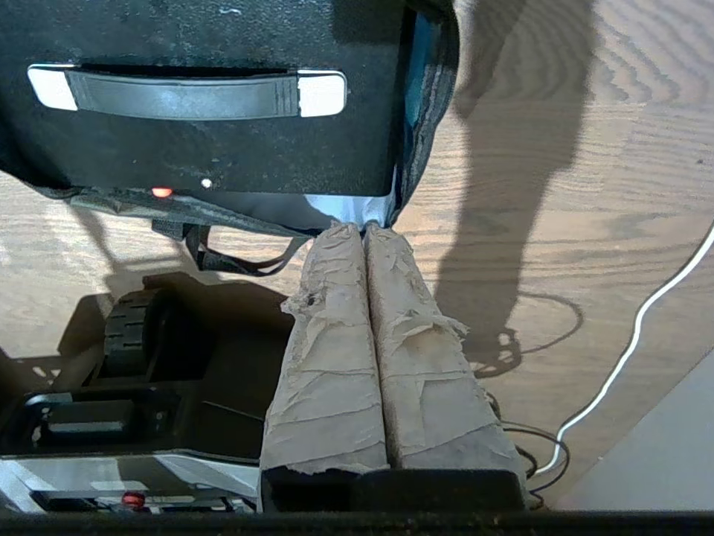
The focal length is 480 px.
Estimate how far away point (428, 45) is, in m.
0.253
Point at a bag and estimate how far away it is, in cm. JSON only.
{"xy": [260, 106], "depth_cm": 29.2}
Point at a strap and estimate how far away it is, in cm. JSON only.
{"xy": [214, 261], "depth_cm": 61.4}
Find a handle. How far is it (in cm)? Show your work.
Location: (303, 94)
Endpoints: (34, 90), (345, 97)
Apparent size = sqrt((345 - 34)^2 + (97 - 90)^2) = 311 px
Real size ≈ 19.5 cm
Depth = focal length * real size / apparent size = 480 * 19.5 / 311 = 30.1 cm
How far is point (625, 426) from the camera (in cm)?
89.3
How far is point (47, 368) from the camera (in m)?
0.850
